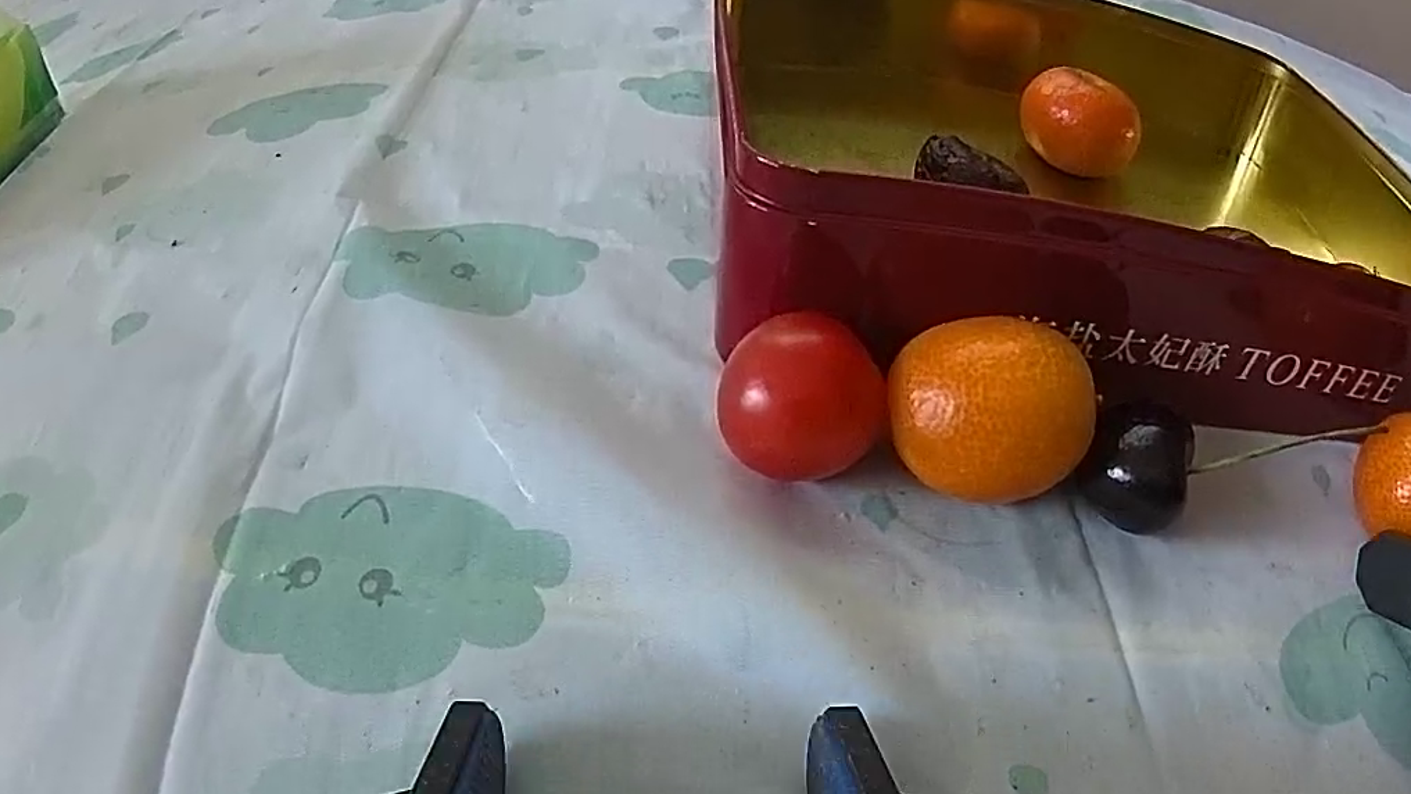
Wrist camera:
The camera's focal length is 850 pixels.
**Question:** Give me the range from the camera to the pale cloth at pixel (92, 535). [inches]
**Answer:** Approximately 5.9 inches

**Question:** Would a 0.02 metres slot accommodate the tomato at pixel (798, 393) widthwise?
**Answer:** No

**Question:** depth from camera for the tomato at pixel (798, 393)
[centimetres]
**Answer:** Approximately 14.9 centimetres

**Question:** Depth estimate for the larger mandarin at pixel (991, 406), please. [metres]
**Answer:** Approximately 0.141 metres

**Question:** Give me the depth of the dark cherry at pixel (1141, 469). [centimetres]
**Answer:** Approximately 14.3 centimetres

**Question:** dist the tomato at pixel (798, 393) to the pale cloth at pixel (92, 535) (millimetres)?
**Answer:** Approximately 145 millimetres

